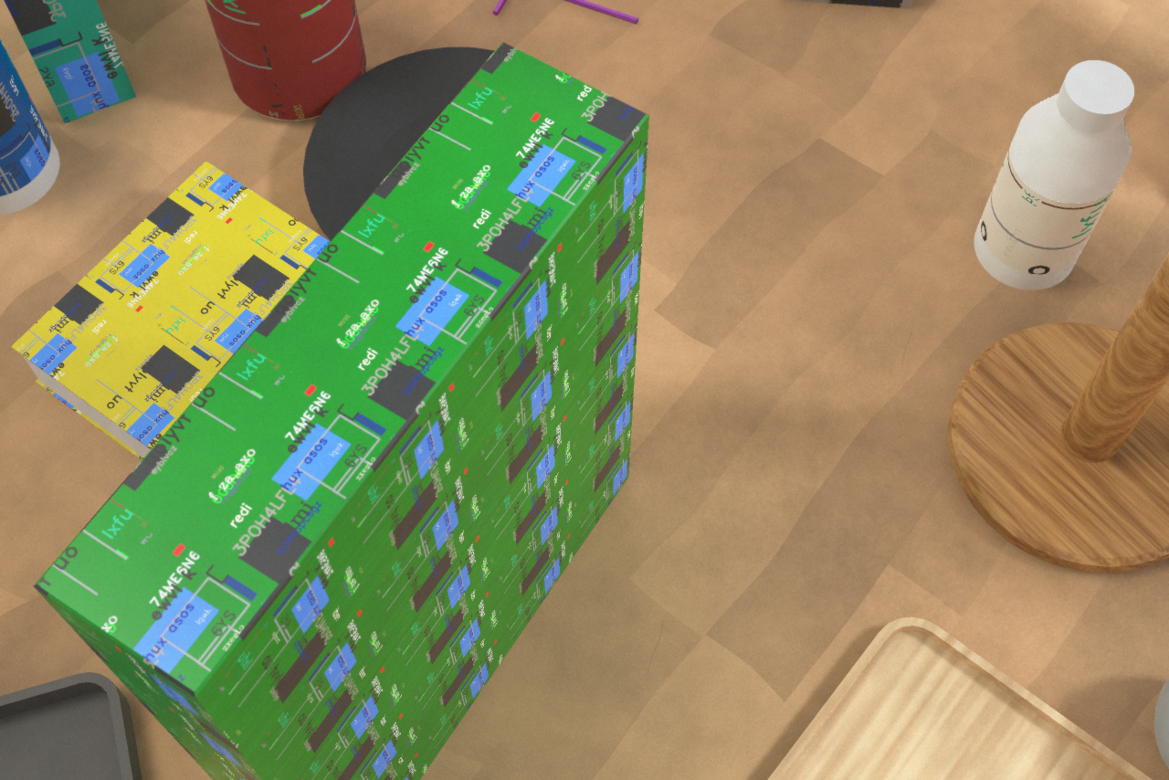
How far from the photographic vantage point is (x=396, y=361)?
1.386 ft

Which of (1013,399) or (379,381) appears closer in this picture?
(379,381)

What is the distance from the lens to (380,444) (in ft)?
1.345

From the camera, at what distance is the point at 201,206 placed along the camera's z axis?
2.404ft

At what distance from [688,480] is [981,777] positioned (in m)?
0.184

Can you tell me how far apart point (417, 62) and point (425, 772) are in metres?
0.377

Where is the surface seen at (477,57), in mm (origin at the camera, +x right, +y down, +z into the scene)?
(-58, -179, 802)

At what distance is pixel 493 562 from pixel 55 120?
0.404 meters

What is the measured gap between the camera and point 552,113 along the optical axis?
0.464m

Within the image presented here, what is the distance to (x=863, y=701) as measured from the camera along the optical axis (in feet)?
2.127

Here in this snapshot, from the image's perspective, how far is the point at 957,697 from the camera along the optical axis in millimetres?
649

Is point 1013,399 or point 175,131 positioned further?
point 175,131

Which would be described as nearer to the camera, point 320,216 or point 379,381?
point 379,381

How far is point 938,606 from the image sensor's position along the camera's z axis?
67.2 centimetres

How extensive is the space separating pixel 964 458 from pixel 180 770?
1.236 feet

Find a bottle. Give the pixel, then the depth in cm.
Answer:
[1057,179], 67.4 cm

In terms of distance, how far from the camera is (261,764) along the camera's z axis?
1.467 ft

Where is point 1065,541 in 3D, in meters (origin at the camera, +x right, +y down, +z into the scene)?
(0.217, 0.068, 0.672)
